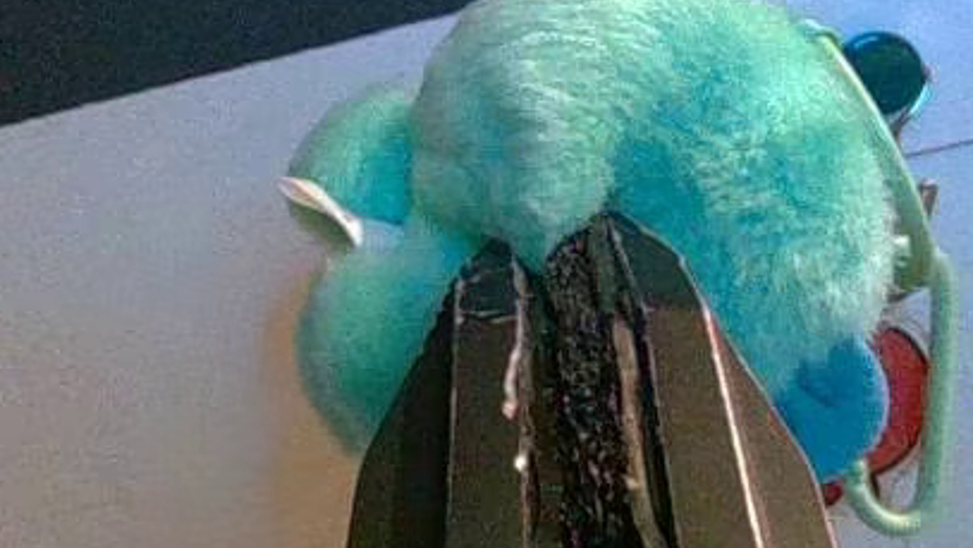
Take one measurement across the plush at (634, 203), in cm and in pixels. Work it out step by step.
True span ≈ 7.7 cm
Edges: (285, 180), (891, 220)
Apparent span = √((891 - 285)² + (220 - 180)²) = 607 px
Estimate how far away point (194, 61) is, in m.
0.236
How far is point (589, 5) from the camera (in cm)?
11.3
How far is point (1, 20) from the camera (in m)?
0.240
